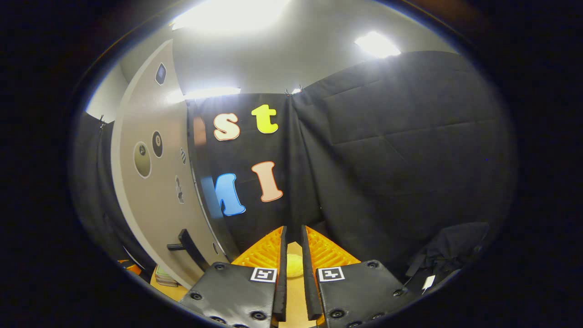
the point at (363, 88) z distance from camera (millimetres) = 745
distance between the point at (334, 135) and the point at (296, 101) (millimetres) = 546
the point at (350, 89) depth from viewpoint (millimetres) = 809
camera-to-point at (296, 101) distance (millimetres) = 1154
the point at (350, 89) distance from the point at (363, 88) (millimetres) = 94
